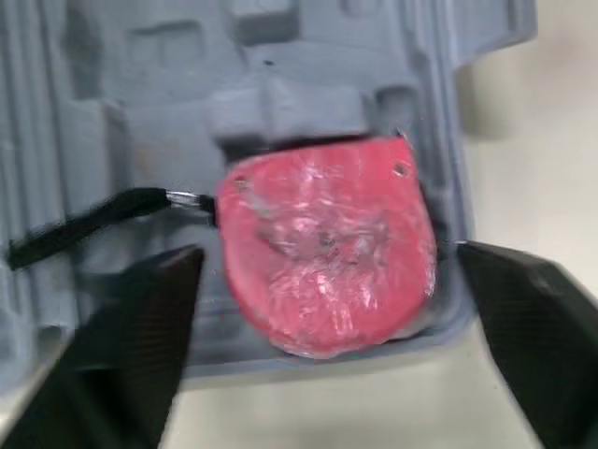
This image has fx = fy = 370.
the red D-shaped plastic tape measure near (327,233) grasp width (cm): 5.5
